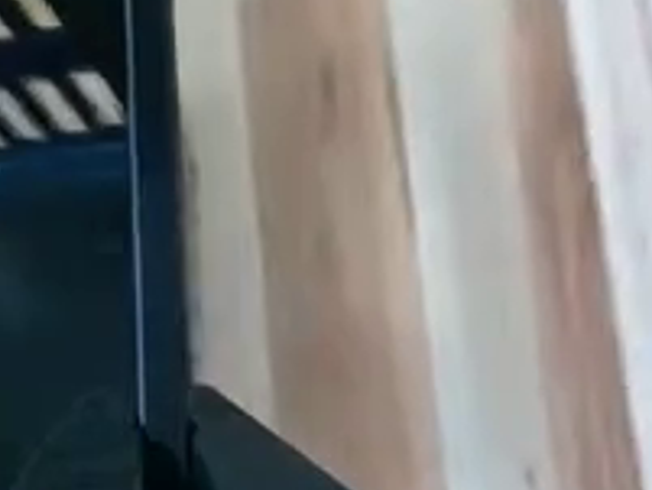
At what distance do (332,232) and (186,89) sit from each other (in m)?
0.066

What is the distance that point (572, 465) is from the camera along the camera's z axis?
0.270 meters

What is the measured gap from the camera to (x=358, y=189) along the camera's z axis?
11.78 inches

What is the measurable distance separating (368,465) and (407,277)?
5.1 cm

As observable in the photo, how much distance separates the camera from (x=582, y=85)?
0.284 meters

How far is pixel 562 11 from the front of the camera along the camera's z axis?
28.9cm

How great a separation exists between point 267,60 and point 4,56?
0.551 ft

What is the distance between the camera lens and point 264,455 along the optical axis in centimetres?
8.8

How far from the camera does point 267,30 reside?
12.47 inches

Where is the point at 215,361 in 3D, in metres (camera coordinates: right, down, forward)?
(-0.032, 0.034, 0.304)

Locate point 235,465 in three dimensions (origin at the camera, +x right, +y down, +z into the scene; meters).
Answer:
(-0.007, 0.018, 0.084)

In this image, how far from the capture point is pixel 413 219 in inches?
11.53

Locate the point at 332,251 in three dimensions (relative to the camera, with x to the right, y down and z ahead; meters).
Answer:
(0.000, 0.002, 0.298)

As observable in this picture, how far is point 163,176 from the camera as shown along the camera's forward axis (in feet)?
0.345

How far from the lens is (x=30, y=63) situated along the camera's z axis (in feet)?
0.503
